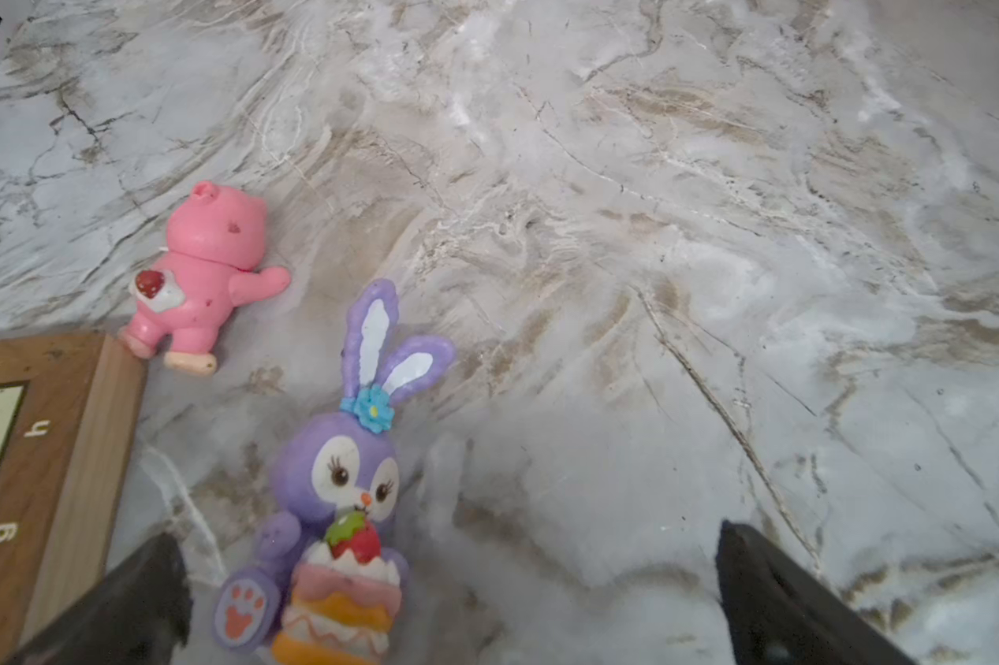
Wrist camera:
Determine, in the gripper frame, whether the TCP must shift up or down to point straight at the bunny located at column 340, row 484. The gripper should go down.
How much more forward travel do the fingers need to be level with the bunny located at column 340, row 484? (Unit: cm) 4.1 centimeters in the pointing direction.
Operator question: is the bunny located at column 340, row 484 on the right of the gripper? Nope
